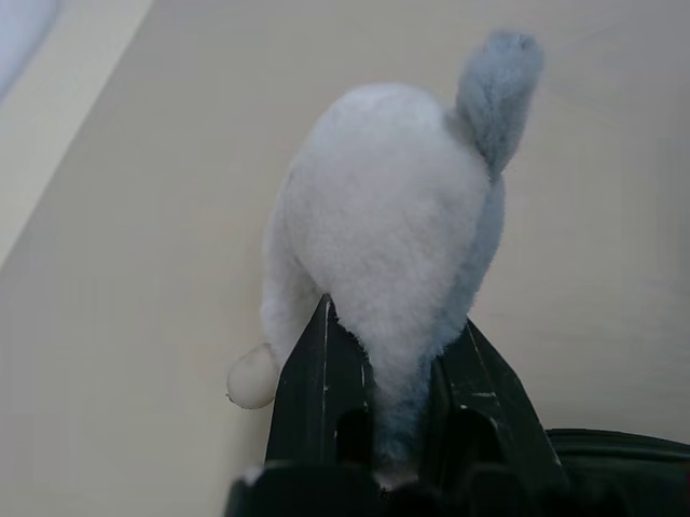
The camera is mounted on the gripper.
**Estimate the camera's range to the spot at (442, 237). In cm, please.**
6.5cm

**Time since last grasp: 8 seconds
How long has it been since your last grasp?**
8 seconds

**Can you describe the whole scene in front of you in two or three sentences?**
A soft, fuzzy white and grey-blue plush item is between the two dark, pointed fingers of my gripper. Behind it is a plain beige surface, with a lighter strip running diagonally across the upper left corner. Part of a dark, rounded object shows at the lower right.

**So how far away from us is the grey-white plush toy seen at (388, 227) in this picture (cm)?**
6.9cm

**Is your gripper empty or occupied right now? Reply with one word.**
Occupied

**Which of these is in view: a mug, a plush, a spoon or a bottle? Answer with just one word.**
Plush

